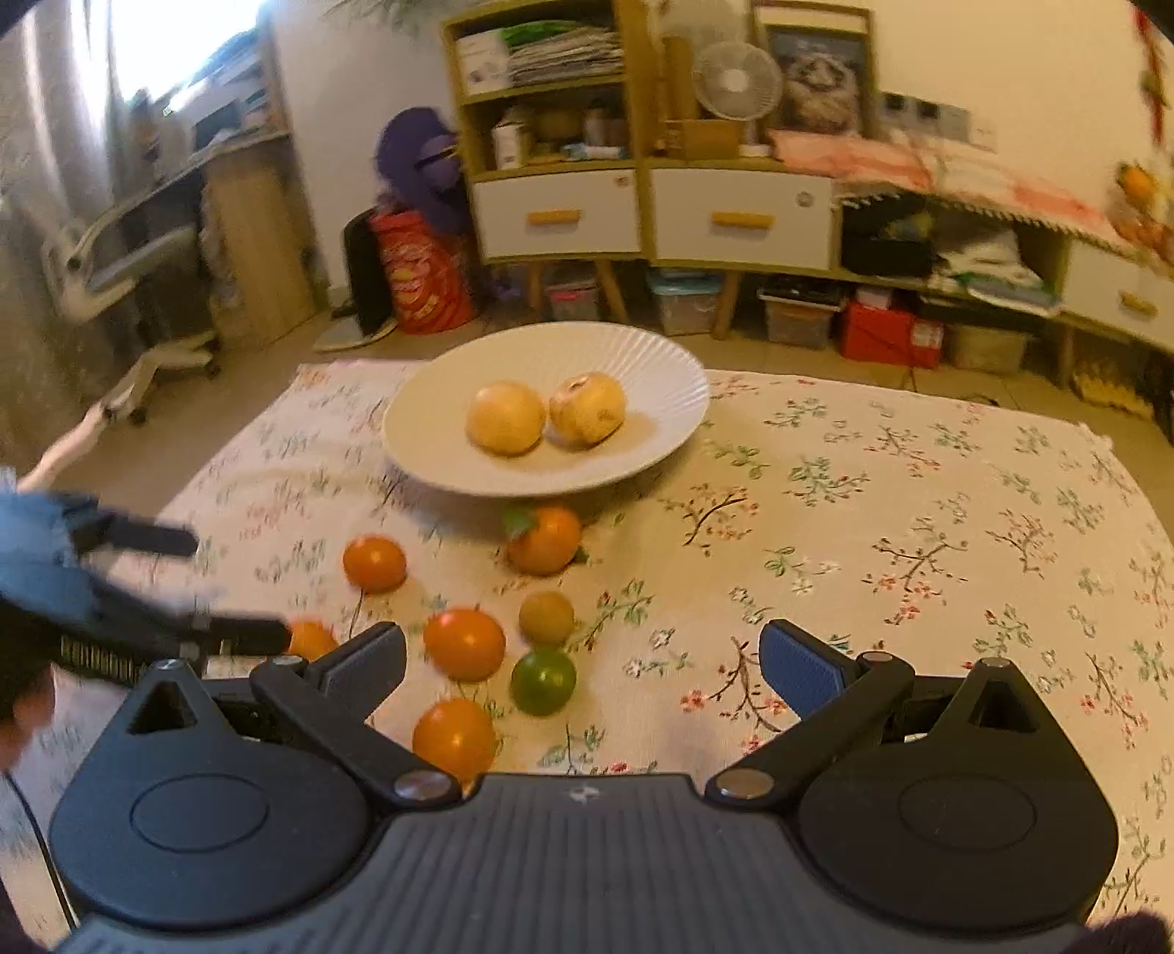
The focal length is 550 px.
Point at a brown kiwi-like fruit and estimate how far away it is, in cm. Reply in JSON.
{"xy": [547, 618], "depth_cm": 23.9}
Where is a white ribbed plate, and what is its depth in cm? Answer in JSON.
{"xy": [439, 448], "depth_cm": 33.2}
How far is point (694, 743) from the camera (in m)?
0.20
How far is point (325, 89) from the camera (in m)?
1.16
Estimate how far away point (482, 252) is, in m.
1.15
